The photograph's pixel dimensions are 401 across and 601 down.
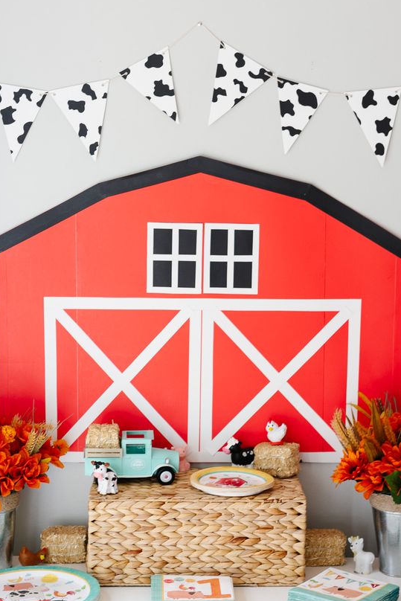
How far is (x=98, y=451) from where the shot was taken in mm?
1869

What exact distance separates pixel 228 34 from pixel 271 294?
2.08 ft

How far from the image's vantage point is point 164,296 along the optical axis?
77.3 inches

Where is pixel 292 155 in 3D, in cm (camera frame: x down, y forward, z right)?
(-35, 194, 22)

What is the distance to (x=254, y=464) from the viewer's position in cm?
194

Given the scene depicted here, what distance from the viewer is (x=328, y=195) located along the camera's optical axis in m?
1.95

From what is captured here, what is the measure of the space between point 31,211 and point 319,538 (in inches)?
41.2

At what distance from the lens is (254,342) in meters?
1.97

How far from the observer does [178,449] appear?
1953 mm

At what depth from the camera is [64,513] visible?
2.02 meters

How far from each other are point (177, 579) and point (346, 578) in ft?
1.25

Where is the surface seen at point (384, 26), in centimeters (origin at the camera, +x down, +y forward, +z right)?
(-66, 192, 44)

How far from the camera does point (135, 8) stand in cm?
191

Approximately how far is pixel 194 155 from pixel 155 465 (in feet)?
2.45

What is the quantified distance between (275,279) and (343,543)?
646mm

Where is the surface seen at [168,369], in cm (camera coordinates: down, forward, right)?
(17, 198, -8)

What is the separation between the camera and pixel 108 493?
1.82 metres

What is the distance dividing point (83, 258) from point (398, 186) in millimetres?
789
